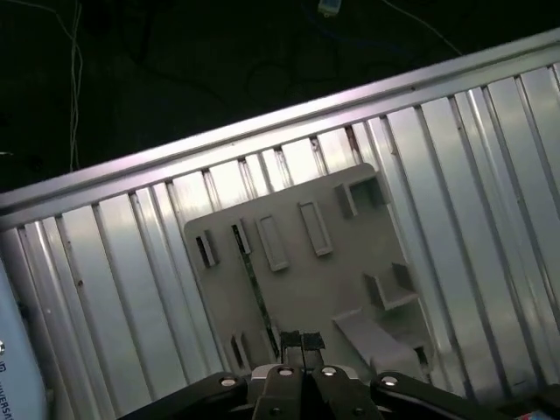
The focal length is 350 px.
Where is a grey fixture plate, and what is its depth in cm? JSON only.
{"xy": [318, 240], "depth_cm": 35.0}
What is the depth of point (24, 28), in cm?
117.1
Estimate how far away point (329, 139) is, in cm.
37.0
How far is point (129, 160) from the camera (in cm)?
35.9
